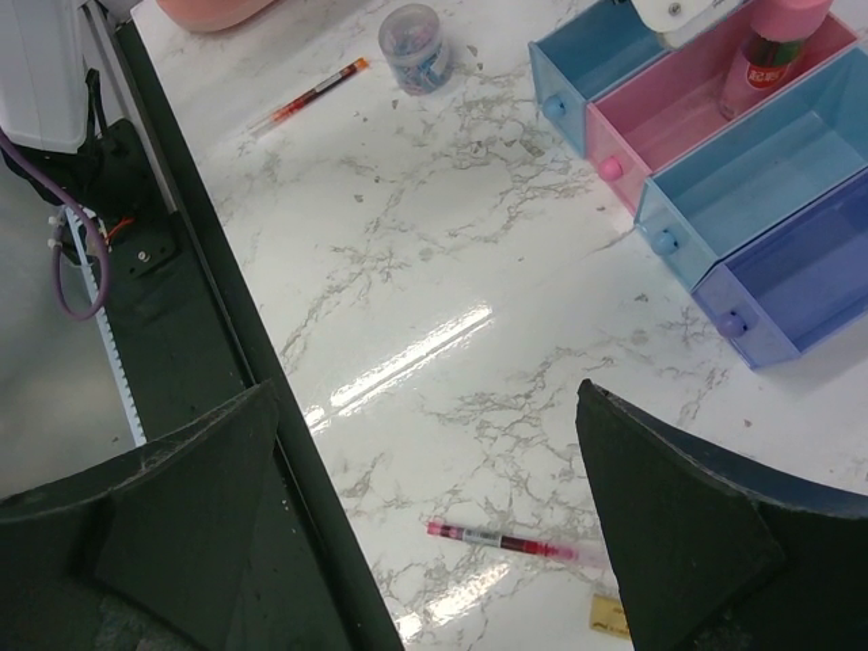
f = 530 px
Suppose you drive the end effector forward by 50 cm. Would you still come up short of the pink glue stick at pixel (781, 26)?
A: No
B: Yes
A: No
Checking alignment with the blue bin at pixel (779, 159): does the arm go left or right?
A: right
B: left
A: right
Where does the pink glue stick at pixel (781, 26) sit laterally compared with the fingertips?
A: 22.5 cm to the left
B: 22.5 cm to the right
B: 22.5 cm to the right
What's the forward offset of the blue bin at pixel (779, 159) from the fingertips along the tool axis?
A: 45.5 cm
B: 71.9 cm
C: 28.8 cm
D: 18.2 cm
C: 28.8 cm
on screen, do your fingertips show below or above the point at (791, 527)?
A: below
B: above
B: above
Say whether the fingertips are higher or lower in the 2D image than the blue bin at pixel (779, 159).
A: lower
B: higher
A: lower
